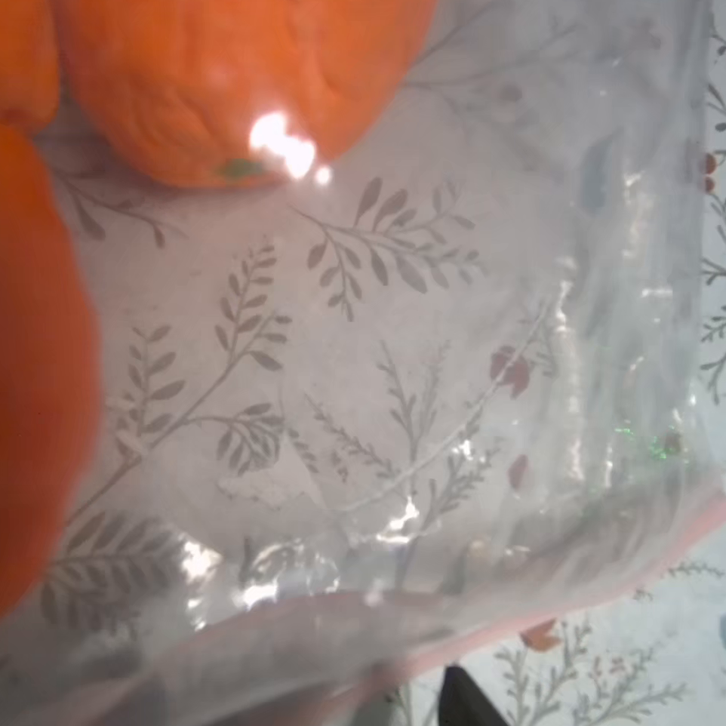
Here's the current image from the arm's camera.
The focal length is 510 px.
What's the image-vertical offset of the orange at <204, 42> from the gripper's line in the wrist camera? Reply in plain English. According to the wrist camera, the orange at <204, 42> sits relative to the claw's center line at 10.0 cm up.
What's the z-distance of the orange at <204, 42> from the camera? Reply in plain English. The orange at <204, 42> lies at roughly 8.5 cm from the camera.
lateral delta fingertips to the orange at <204, 42>
Reply in plain English. Lining my fingers up with the orange at <204, 42> takes a sideways move of 1.6 cm left.
